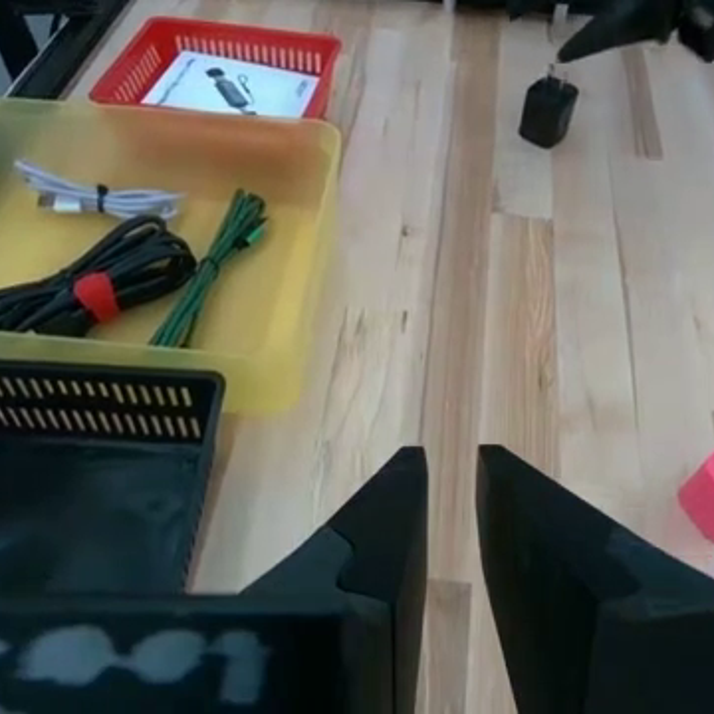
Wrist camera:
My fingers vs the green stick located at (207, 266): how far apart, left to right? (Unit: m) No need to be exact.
0.13 meters left

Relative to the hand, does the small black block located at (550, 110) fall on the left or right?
Right

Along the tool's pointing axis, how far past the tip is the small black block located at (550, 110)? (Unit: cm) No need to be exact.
Around 41 centimeters

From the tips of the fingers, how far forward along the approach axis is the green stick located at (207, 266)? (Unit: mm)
Around 292 millimeters

